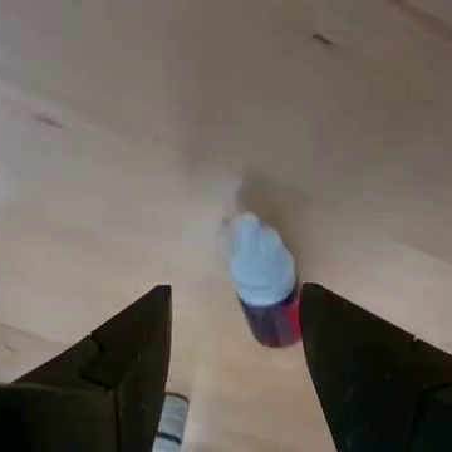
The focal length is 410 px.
1. Tell me whether the white cap sits left of the fingers. Reply YES or NO.
NO
2. In the wrist-mounted camera's picture, how far above or below the tool's aim does the white cap appear in millimeters?
up 9 mm
3. how far forward along the approach axis is the white cap relative to the finger tips
(in millimeters)
7 mm
